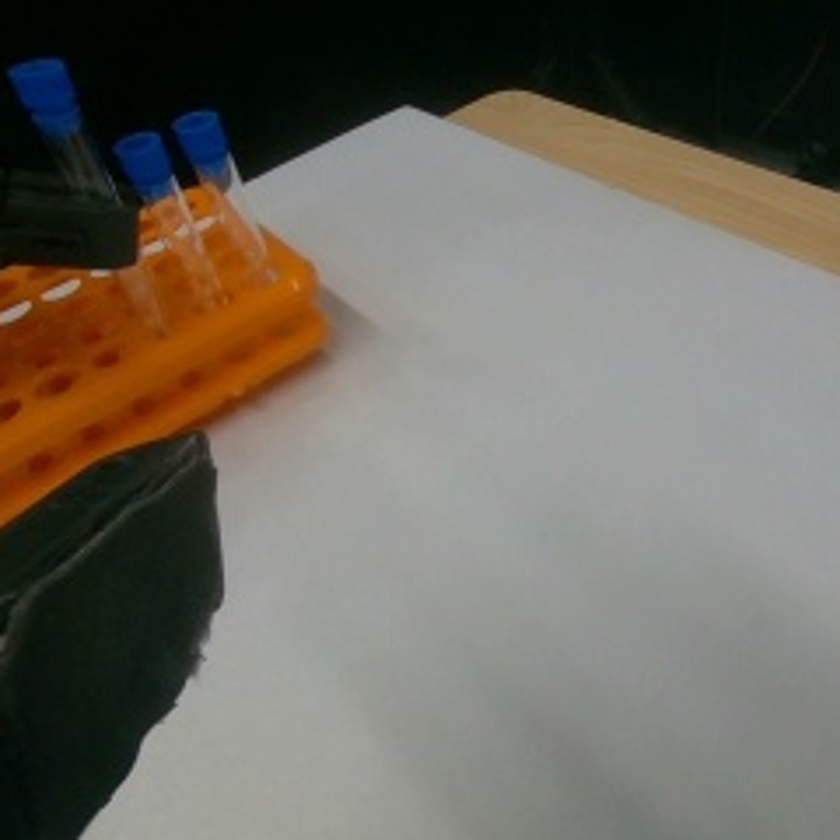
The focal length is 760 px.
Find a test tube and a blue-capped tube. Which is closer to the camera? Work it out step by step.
Test tube: pixel (40, 78), depth ≈ 24.1 cm
Blue-capped tube: pixel (197, 127), depth ≈ 27.4 cm
Comparison: 24.1 < 27.4
Closer: test tube
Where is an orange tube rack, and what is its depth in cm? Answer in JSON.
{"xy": [33, 383], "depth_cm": 29.3}
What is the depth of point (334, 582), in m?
0.270
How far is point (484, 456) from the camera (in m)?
0.303
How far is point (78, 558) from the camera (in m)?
0.063
